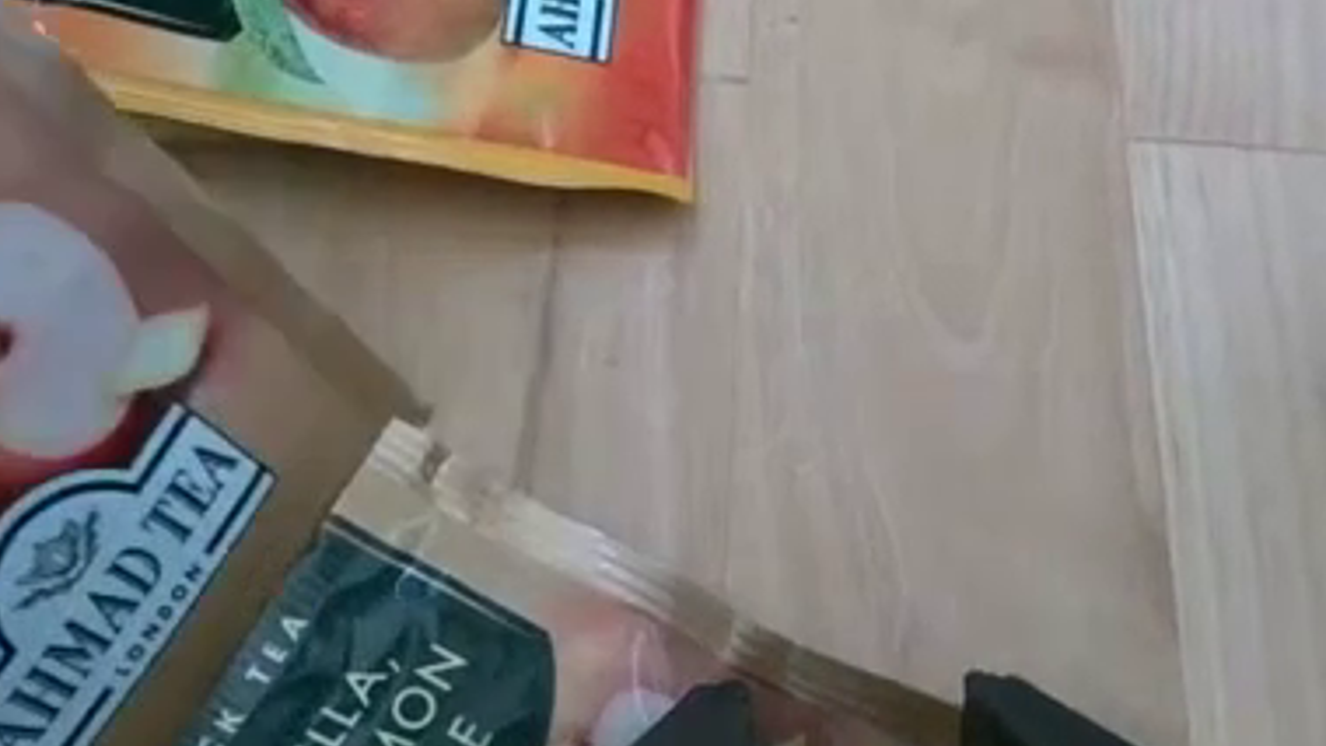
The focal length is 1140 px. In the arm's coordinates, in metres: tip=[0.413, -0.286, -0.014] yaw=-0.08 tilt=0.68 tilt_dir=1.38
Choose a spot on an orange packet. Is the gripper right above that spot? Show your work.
Orange packet: at (407, 12)
Spot straight below the gripper: (845, 706)
Offset right in the image: about -0.047 m
Offset up in the image: about 0.071 m
Image right, in the arm's axes = (cos(yaw), sin(yaw)) = (cos(-0.08), sin(-0.08)) = (0.997, -0.080)
Image up, in the arm's axes = (-sin(yaw), cos(yaw)) = (0.080, 0.997)
Move = offset right * image right + offset up * image up = -0.047 * (0.997, -0.080) + 0.071 * (0.080, 0.997) = (-0.041, 0.075) m
Goal = tip + move = (0.413, -0.286) + (-0.041, 0.075) = (0.372, -0.211) m
Distance to move = sqrt((-0.041)^2 + 0.075^2) = 0.085 m
Lined up (within 0.02 m)? 0.085 >= 0.02, so no
